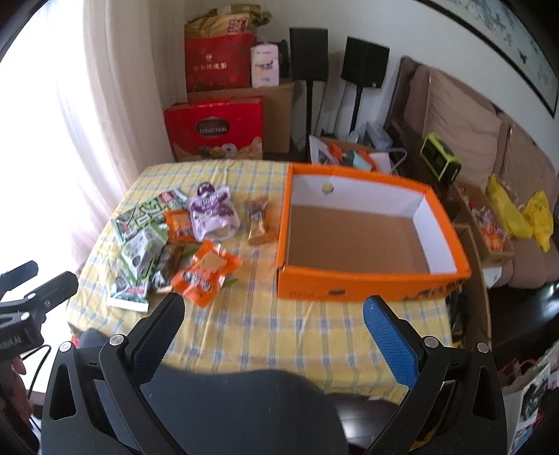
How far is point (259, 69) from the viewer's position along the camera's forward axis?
57.9cm

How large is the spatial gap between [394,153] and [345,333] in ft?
2.761

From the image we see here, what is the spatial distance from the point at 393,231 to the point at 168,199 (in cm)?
39.4

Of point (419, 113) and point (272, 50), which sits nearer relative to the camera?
point (272, 50)

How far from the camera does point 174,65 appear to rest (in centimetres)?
50.1

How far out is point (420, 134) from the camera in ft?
2.334

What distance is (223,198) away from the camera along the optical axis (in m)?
0.333

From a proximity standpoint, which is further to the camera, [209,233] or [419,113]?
[419,113]

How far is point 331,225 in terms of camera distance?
32.7cm

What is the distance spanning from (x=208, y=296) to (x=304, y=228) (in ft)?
0.559

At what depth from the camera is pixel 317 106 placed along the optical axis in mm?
898

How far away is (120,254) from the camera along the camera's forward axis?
11.19 inches

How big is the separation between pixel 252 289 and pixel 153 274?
0.134 meters

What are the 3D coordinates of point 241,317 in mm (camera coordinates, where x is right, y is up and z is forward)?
(-38, -99, 237)

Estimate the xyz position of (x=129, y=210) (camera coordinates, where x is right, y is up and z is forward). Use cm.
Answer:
(-26.2, 4.0, 32.7)

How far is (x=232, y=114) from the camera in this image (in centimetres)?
58.5

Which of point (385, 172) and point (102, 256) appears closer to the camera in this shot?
point (102, 256)
